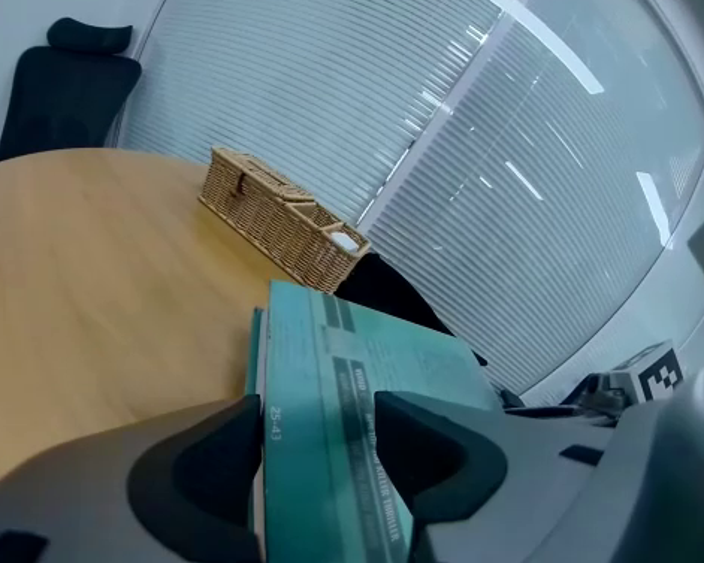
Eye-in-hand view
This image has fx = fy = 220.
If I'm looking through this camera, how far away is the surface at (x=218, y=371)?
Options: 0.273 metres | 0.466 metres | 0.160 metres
0.160 metres
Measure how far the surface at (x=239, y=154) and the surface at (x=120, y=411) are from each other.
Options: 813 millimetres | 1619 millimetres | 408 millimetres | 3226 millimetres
408 millimetres
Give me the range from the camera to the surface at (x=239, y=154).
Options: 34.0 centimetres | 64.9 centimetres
34.0 centimetres
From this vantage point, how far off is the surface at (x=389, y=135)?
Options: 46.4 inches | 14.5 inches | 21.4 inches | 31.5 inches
21.4 inches
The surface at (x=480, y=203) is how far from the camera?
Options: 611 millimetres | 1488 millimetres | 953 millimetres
611 millimetres
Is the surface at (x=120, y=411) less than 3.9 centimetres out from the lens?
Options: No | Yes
No
